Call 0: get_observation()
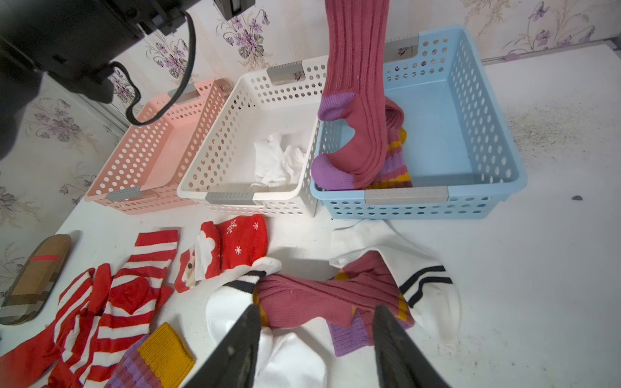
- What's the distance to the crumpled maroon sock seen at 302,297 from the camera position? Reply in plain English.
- The depth of the crumpled maroon sock seen at 302,297 is 0.25 meters.
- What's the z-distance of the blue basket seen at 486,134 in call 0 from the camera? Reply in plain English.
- Along the camera's viewing axis, the blue basket seen at 486,134 in call 0 is 0.26 meters out.
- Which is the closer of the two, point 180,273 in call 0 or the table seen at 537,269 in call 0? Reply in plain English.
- When point 180,273 in call 0 and the table seen at 537,269 in call 0 are compared by distance to the camera, the closer is the table seen at 537,269 in call 0.
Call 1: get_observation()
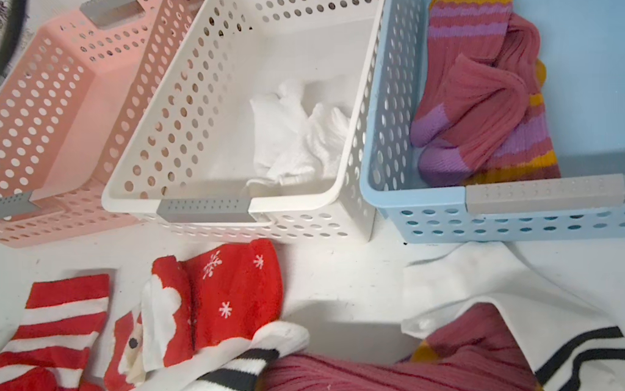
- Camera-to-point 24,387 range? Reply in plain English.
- Point 24,387 appears at a camera distance of 0.36 meters.
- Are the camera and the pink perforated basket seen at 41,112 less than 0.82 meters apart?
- Yes
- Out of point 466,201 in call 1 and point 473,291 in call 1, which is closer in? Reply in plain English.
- Of point 466,201 in call 1 and point 473,291 in call 1, the camera is closer to point 466,201 in call 1.
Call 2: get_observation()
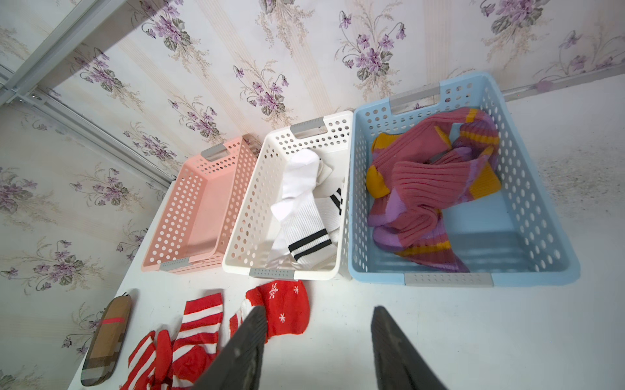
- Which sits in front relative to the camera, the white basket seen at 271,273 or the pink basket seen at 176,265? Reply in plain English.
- Of the white basket seen at 271,273 and the pink basket seen at 176,265, the shallower in depth is the white basket.
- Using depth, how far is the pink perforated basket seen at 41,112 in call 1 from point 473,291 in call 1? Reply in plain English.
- The Euclidean distance from the pink perforated basket seen at 41,112 in call 1 to point 473,291 in call 1 measures 0.57 meters.
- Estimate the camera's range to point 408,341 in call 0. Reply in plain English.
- Point 408,341 in call 0 is at a depth of 0.07 meters.
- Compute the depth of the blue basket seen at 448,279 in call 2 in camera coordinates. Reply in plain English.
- The picture puts the blue basket seen at 448,279 in call 2 at a depth of 0.22 meters.
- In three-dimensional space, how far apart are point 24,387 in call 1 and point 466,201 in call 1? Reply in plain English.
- Point 24,387 in call 1 and point 466,201 in call 1 are 0.37 meters apart.
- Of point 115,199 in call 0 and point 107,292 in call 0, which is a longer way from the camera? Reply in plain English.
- In terms of distance to the camera, between point 115,199 in call 0 and point 107,292 in call 0 the larger belongs to point 115,199 in call 0.
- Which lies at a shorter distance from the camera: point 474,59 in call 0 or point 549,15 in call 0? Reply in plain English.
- In the depth comparison of point 474,59 in call 0 and point 549,15 in call 0, the closer one is point 474,59 in call 0.
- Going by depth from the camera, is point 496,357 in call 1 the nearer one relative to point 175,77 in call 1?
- Yes
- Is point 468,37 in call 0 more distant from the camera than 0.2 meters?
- Yes
